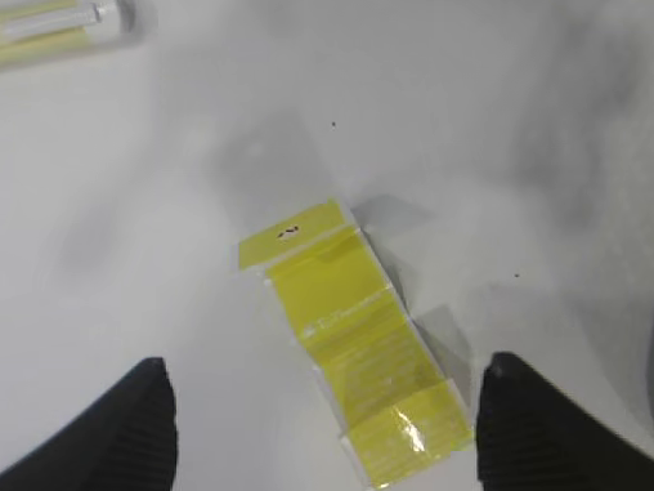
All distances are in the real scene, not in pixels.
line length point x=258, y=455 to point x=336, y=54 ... 5 inches
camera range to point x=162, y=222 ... 8 inches
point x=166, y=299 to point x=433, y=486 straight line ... 4 inches
